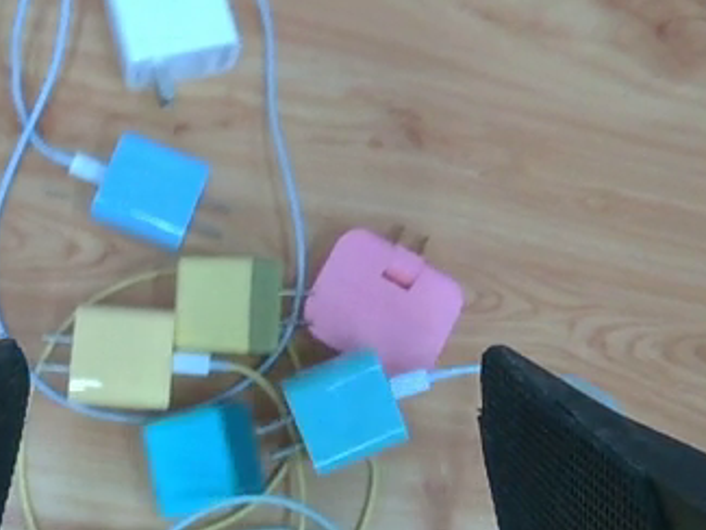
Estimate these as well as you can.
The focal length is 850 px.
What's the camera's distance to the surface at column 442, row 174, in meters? 0.427
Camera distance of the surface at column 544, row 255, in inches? 17.0
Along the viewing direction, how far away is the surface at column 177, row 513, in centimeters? 34.0
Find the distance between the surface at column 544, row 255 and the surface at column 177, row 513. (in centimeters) 21.6
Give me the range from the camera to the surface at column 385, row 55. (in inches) 17.1
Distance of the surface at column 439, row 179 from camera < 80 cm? Yes
